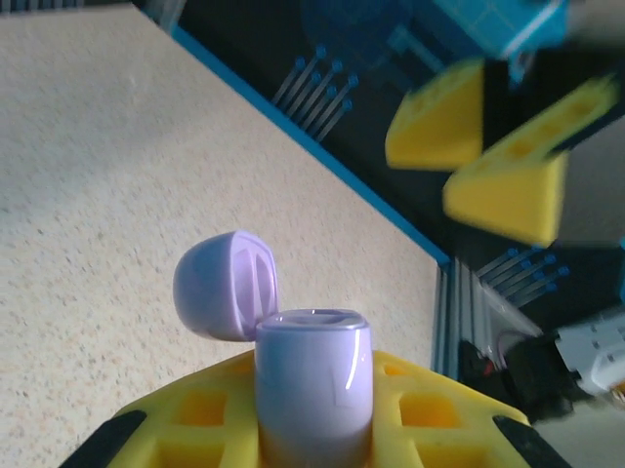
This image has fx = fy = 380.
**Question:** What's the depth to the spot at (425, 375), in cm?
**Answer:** 7.4 cm.

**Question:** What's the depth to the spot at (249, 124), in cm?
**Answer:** 62.7 cm.

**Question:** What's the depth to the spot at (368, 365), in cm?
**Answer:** 6.3 cm.

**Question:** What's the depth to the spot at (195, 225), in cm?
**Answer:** 43.3 cm.

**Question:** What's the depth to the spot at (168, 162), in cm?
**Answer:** 46.7 cm.

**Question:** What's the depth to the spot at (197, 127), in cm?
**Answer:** 54.3 cm.

